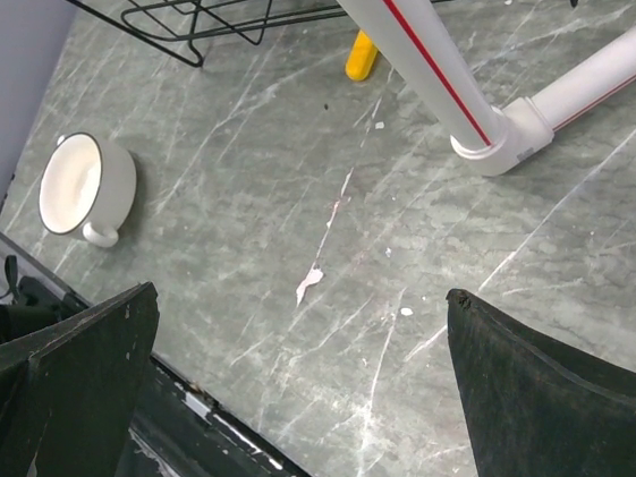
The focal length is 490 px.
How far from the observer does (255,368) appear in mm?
394

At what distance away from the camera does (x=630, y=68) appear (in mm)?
272

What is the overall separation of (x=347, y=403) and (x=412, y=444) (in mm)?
52

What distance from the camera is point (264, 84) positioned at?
17.65 inches

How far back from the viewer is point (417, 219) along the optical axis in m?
0.346

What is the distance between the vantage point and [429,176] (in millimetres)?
347

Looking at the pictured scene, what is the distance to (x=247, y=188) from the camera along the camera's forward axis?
0.435 meters

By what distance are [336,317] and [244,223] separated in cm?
12.4

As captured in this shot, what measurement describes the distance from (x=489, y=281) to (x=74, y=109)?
549 mm

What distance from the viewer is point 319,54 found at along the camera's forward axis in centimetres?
42.1

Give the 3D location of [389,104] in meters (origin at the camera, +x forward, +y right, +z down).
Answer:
(0.376, 0.055, -0.102)

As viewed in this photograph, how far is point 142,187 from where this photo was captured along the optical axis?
0.513m

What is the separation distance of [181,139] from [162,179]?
0.045 metres

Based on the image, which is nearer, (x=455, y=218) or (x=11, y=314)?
(x=455, y=218)

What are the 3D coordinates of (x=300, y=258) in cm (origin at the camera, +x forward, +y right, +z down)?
(39.1, -1.4, 1.6)

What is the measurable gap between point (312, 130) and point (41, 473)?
0.349 meters

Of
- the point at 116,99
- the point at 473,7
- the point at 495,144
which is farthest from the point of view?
the point at 116,99

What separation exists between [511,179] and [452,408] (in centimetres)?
15.1

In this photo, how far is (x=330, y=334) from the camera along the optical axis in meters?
0.364

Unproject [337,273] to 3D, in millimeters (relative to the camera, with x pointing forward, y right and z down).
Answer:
(371, 14, 26)

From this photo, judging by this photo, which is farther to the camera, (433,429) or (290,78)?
(290,78)

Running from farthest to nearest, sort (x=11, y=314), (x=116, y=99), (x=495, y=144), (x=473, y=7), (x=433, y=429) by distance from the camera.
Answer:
(x=116, y=99) → (x=11, y=314) → (x=473, y=7) → (x=433, y=429) → (x=495, y=144)

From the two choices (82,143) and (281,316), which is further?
(82,143)
